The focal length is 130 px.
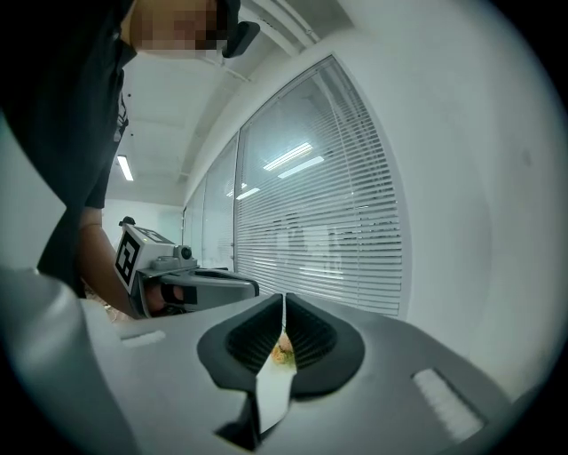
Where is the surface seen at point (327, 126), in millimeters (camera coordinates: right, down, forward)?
(231, -538, 604)

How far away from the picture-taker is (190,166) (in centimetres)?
365.0

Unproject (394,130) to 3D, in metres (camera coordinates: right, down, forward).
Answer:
(0.428, -0.374, 0.363)

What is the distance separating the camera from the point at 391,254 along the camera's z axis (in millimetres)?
405

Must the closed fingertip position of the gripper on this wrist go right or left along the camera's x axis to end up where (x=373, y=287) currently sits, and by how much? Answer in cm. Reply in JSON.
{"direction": "right", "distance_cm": 34.9}

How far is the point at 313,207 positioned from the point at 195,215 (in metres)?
2.726

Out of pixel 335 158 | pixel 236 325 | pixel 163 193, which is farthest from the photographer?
pixel 163 193

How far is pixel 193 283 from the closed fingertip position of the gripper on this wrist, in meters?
0.081

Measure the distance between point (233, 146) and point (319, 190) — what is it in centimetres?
133.6

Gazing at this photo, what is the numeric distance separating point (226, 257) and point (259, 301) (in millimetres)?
1325

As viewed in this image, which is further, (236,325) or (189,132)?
(189,132)

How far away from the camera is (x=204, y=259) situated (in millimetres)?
1869

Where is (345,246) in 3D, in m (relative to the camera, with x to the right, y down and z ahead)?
(0.257, 0.082, 0.527)

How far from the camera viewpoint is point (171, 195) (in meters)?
4.045

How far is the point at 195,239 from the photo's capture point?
236.7 cm

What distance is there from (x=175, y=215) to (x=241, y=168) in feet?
15.134

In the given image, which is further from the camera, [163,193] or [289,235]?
[163,193]

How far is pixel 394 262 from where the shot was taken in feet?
1.297

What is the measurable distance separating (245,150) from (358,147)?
106.1 cm

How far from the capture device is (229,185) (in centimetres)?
134.2

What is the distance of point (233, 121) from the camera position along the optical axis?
1.504m

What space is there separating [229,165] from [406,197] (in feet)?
5.241

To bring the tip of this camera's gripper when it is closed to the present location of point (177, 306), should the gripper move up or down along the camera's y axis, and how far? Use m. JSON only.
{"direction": "down", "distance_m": 0.026}

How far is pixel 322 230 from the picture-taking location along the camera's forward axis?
0.603m

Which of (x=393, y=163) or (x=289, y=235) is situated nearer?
(x=393, y=163)

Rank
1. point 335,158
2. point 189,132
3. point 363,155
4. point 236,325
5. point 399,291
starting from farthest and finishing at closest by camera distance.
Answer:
point 189,132 → point 335,158 → point 363,155 → point 399,291 → point 236,325

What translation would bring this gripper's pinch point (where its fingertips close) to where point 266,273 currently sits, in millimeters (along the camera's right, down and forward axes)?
(-106, 250, 738)
